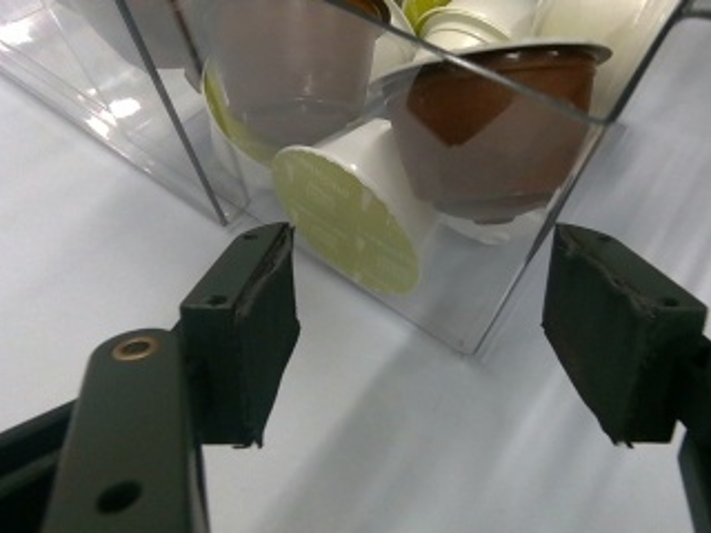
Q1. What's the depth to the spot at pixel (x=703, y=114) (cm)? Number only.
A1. 20.6

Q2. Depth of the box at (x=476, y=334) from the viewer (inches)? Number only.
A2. 5.7

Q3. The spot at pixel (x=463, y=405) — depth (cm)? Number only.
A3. 14.4

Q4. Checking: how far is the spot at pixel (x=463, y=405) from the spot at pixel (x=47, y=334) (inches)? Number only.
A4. 5.4

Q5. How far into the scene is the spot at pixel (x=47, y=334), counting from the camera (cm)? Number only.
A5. 16.7

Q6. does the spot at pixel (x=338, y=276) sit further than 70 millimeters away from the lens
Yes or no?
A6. yes

